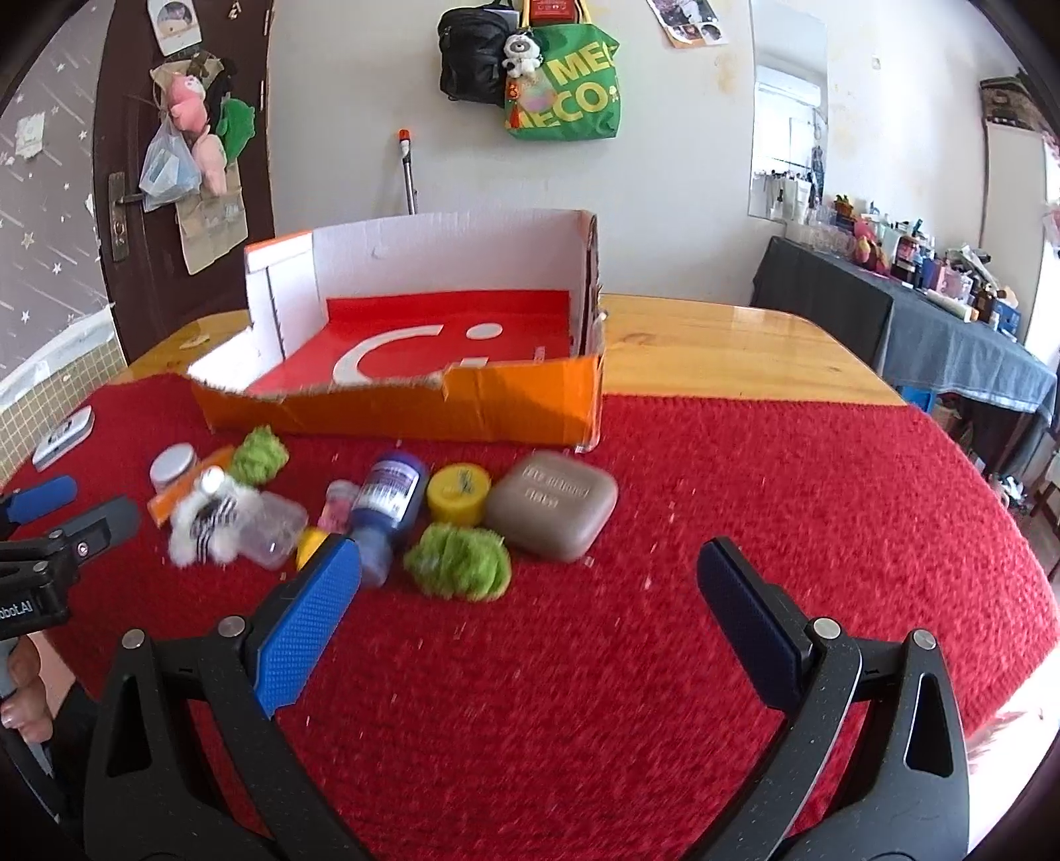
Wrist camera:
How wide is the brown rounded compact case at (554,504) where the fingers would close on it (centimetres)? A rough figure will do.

Around 5 cm.

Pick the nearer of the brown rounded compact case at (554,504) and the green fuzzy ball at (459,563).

The green fuzzy ball.

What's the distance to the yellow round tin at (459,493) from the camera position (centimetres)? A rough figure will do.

Around 18 cm.

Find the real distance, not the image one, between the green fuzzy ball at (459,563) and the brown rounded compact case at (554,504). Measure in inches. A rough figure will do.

Around 2 in.

